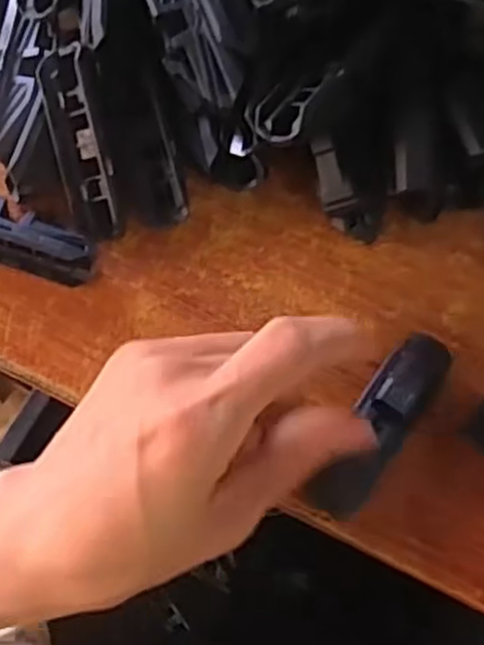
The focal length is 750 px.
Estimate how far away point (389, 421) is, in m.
0.264
